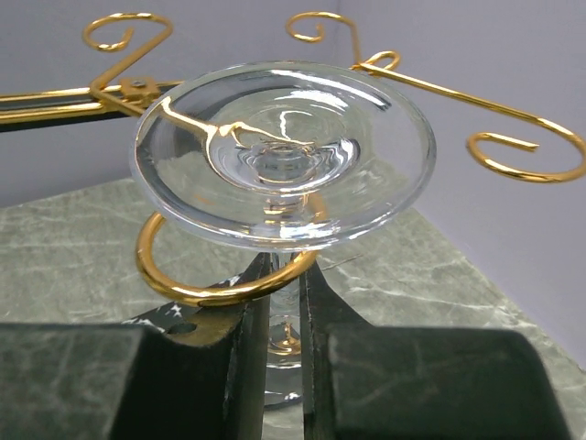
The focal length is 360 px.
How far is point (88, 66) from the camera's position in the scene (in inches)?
18.55

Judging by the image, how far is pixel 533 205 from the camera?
0.374 m

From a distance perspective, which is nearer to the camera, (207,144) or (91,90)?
(207,144)

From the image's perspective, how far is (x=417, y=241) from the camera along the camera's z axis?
0.479 m

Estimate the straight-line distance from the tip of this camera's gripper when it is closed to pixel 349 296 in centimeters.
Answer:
28.0

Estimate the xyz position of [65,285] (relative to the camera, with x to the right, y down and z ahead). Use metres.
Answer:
(-0.269, 0.077, 0.409)

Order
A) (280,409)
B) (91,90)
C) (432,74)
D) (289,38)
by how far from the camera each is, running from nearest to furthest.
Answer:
1. (91,90)
2. (280,409)
3. (432,74)
4. (289,38)

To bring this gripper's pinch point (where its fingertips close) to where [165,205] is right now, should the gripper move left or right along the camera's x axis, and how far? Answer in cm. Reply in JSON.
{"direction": "left", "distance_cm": 3.5}

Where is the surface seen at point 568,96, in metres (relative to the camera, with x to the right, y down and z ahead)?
(0.240, -0.108, 0.318)

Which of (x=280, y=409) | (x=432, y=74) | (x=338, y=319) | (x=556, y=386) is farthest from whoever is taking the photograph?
(x=432, y=74)

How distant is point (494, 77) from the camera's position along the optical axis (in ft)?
1.228

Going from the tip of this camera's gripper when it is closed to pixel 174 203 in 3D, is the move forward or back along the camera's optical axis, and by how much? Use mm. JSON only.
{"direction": "back", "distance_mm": 42}

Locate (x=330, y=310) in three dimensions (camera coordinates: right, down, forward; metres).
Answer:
(0.007, 0.022, 0.087)

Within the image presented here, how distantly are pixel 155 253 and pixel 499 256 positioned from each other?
418 mm

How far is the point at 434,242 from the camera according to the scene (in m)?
0.478

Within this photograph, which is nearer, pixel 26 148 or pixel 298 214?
pixel 298 214

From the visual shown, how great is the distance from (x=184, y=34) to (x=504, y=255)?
50.9 cm

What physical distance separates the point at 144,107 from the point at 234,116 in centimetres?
5.4

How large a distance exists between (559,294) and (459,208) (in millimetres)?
146

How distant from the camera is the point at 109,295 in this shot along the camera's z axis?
402 mm

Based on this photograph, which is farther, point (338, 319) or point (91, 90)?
point (91, 90)

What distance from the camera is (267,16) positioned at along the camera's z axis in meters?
0.538

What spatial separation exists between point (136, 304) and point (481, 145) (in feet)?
1.401

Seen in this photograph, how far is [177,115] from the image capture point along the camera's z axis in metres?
0.135

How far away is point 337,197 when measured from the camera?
0.111 meters

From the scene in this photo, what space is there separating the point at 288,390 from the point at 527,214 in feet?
1.000

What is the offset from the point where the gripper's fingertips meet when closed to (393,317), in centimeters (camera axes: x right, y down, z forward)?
(10.8, 9.1, 24.7)
